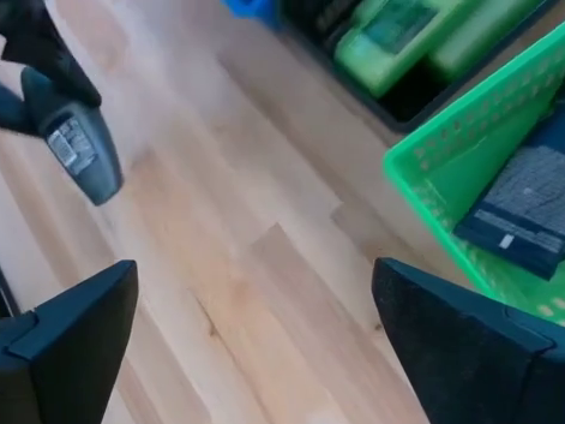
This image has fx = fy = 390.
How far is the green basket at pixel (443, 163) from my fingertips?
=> Roughly 17.0 centimetres
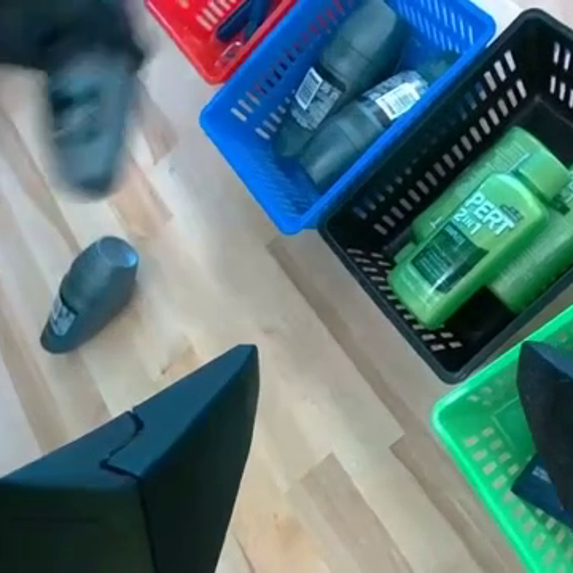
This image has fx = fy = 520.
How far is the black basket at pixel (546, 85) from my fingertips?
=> Roughly 23.4 centimetres
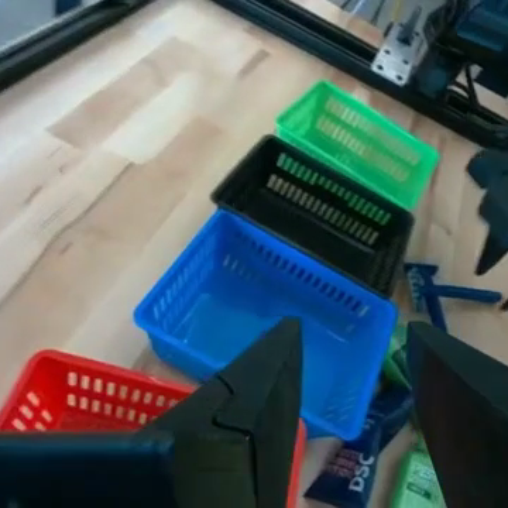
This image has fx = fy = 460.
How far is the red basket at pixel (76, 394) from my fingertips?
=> Roughly 21.3 centimetres
